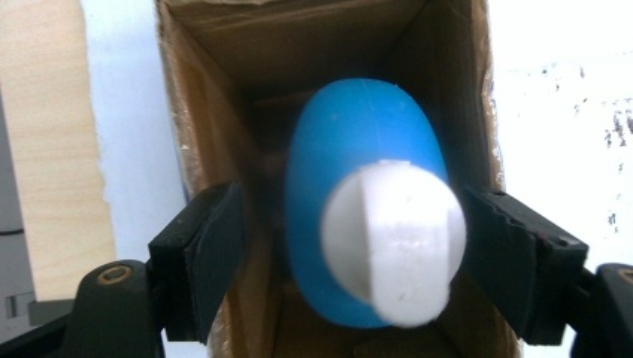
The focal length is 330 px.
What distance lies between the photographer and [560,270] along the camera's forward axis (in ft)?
0.21

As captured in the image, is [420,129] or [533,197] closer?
[420,129]

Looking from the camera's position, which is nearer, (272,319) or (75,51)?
(272,319)

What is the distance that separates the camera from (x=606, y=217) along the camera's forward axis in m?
0.27

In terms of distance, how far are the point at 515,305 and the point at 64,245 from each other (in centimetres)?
33.2

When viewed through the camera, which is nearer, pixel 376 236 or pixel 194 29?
pixel 376 236

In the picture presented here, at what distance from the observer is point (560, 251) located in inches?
2.50

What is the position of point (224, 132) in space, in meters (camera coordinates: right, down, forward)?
(-0.041, -0.021, 0.144)

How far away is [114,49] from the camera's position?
263 millimetres

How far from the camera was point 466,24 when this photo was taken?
10.3 cm

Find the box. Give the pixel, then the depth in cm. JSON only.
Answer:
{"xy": [215, 96], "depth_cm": 13.9}

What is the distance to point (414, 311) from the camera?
5.8 cm

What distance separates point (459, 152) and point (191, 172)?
0.09 metres

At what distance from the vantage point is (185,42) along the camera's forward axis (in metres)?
0.11

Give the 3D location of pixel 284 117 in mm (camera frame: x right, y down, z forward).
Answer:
(-26, -49, 257)

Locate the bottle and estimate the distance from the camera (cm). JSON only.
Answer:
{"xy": [359, 127], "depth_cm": 7.8}

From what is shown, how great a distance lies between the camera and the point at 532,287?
0.222ft

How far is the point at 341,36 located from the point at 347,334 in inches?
5.97

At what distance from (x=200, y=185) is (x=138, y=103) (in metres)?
0.22
